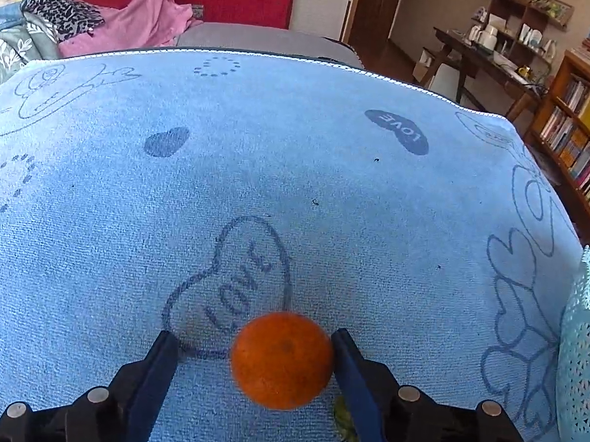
What's the camera's distance to the orange at <282, 354>? Answer: About 10.1 centimetres from the camera.
What's the camera's distance to the blue towel? Answer: About 16.7 centimetres from the camera.
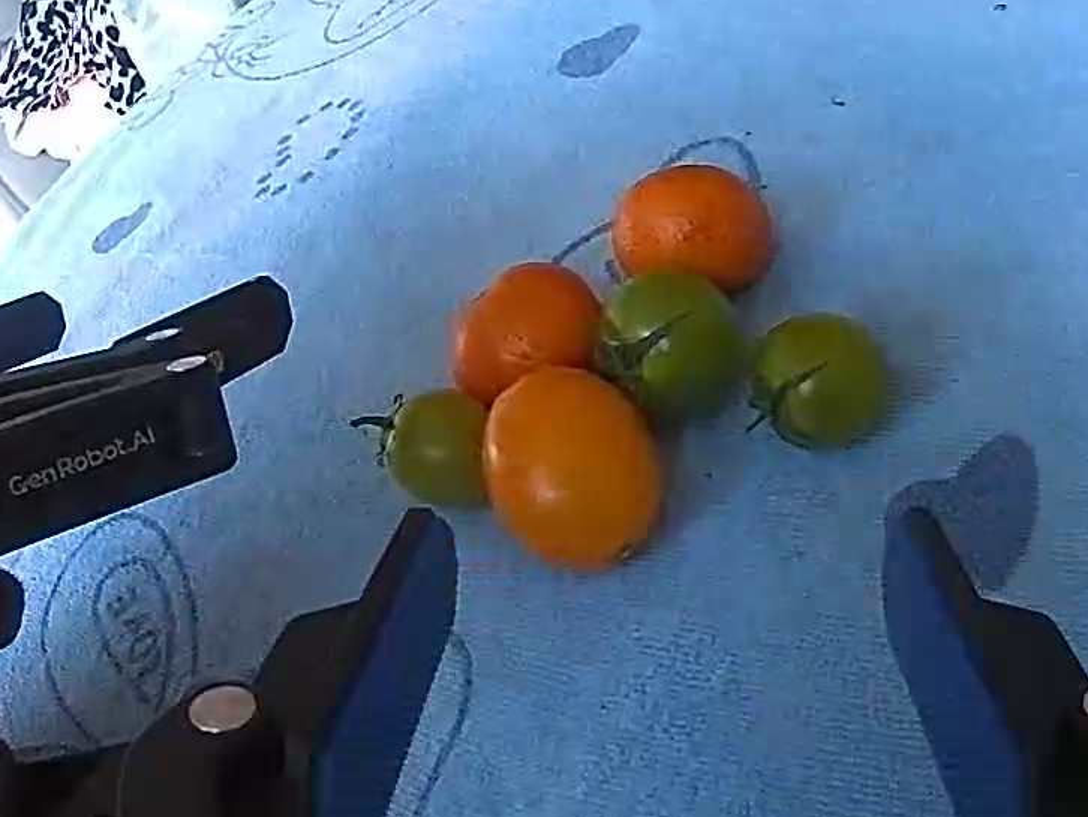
What's the camera's distance to the green tomato at <817, 366>? Answer: About 18.6 centimetres from the camera.
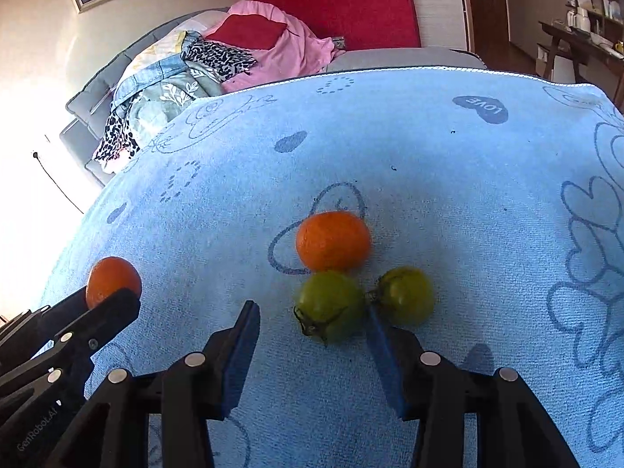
What's the camera's distance to the tangerine at <331, 240>? Answer: About 13.4 centimetres from the camera.
